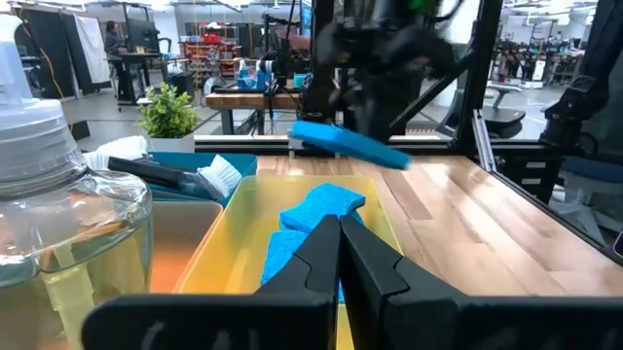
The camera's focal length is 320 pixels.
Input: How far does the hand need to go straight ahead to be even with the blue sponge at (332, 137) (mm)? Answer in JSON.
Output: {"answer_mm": 161}
